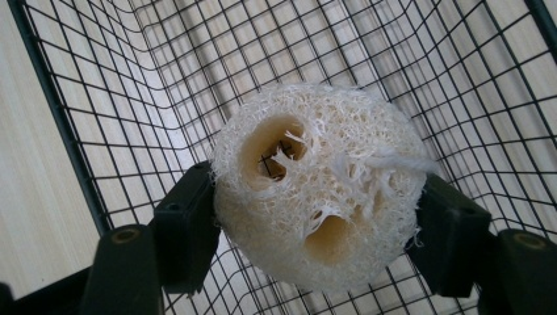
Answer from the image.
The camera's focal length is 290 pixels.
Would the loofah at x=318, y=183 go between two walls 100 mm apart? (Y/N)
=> Y
